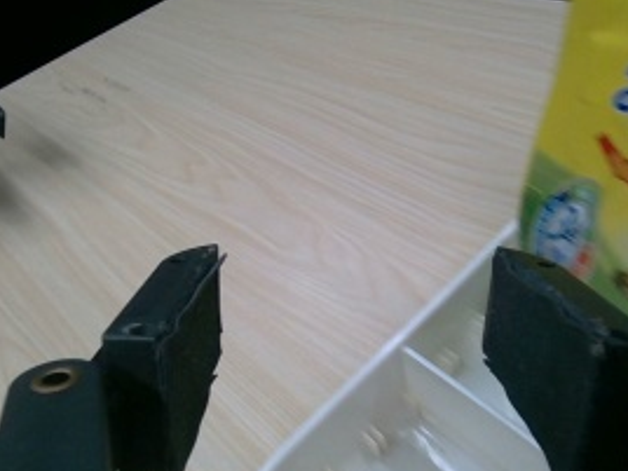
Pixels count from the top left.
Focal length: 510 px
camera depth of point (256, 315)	29.1 cm.
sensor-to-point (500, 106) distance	38.3 cm.
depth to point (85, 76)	56.0 cm.
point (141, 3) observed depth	78.4 cm.
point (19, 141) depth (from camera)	48.6 cm.
